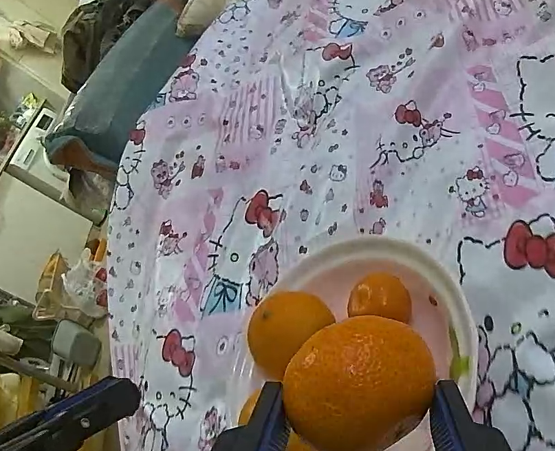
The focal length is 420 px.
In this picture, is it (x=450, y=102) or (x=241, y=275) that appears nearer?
(x=450, y=102)

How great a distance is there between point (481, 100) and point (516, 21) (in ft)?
0.31

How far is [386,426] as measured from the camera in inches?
3.89

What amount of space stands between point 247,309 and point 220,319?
1.24 inches

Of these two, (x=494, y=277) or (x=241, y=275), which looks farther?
(x=241, y=275)

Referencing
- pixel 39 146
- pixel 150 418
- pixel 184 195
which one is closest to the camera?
pixel 150 418

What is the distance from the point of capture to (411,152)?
1.050 feet

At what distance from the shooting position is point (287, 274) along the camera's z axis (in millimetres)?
331

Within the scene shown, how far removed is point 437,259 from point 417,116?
14.6 centimetres

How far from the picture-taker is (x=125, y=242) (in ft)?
1.80

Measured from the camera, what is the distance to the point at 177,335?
1.314ft

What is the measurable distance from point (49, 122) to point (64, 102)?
17.2 cm

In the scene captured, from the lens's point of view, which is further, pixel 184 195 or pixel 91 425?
pixel 184 195

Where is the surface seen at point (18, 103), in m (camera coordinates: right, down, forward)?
(-1.896, -0.921, 2.565)

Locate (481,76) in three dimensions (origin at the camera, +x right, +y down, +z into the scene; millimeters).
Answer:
(162, -131, 311)

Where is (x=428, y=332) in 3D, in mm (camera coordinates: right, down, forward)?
(92, 65, 243)

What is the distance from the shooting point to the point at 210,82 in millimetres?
594

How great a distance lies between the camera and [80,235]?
2.61 meters

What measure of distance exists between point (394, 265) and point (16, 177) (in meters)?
2.75

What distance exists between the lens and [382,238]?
0.923 ft

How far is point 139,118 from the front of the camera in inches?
24.38

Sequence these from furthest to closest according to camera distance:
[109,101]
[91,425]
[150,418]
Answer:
[109,101] → [150,418] → [91,425]

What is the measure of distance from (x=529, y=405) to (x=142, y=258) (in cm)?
48.2
